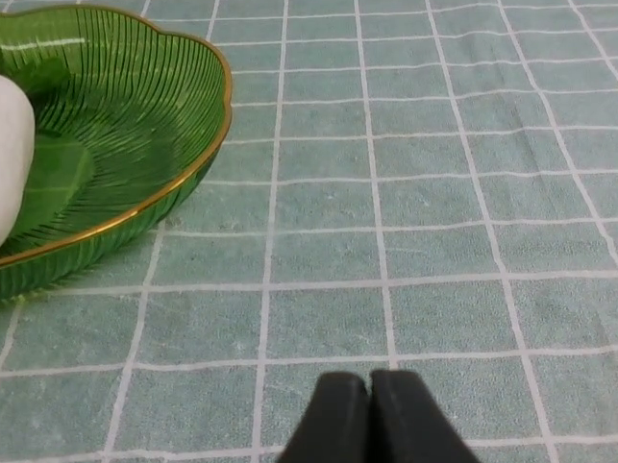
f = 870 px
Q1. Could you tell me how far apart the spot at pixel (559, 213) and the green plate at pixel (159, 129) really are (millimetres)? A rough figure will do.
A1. 214

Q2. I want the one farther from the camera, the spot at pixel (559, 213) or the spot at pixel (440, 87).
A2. spot at pixel (440, 87)

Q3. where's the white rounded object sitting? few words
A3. in the green dish

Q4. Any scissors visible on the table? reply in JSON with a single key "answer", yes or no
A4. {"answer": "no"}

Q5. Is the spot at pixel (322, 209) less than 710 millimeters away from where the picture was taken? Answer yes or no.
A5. yes

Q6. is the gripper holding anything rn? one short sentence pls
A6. No, the gripper isn't holding anything.

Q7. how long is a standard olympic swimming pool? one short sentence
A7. An Olympic swimming pool is 50 metres long.

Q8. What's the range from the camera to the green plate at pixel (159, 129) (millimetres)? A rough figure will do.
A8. 469

